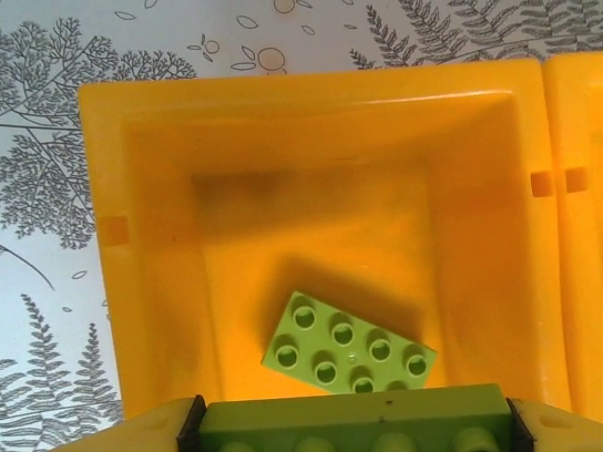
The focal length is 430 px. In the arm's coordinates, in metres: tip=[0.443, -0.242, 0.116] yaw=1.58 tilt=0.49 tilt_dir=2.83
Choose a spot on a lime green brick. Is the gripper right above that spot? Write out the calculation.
Lime green brick: pixel (346, 434)
Spot straight below the gripper: (354, 424)
Error right in the picture ~ -0.004 m
Error up in the picture ~ 0.001 m
Picture right, in the arm's axes = (cos(yaw), sin(yaw)) = (cos(1.58), sin(1.58)) = (-0.009, 1.000)
Picture up, in the arm's axes = (-sin(yaw), cos(yaw)) = (-1.000, -0.009)
Move = error right * picture right + error up * picture up = -0.004 * (-0.009, 1.000) + 0.001 * (-1.000, -0.009) = (-0.001, -0.004) m
New position = tip + move = (0.443, -0.242) + (-0.001, -0.004) = (0.442, -0.246) m
Distance to move = sqrt((-0.001)**2 + (-0.004)**2) = 0.004 m
Lined up (within 0.02 m)? 0.004 < 0.02, so yes
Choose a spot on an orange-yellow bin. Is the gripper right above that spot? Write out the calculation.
Orange-yellow bin: pixel (388, 194)
Spot straight below the gripper: (354, 424)
Error right in the picture ~ 0.032 m
Error up in the picture ~ 0.067 m
Picture right, in the arm's axes = (cos(yaw), sin(yaw)) = (cos(1.58), sin(1.58)) = (-0.009, 1.000)
Picture up, in the arm's axes = (-sin(yaw), cos(yaw)) = (-1.000, -0.009)
Move = error right * picture right + error up * picture up = 0.032 * (-0.009, 1.000) + 0.067 * (-1.000, -0.009) = (-0.067, 0.031) m
New position = tip + move = (0.443, -0.242) + (-0.067, 0.031) = (0.376, -0.211) m
Distance to move = sqrt((-0.067)**2 + 0.031**2) = 0.074 m
Lined up (within 0.02 m)? 0.074 >= 0.02, so no
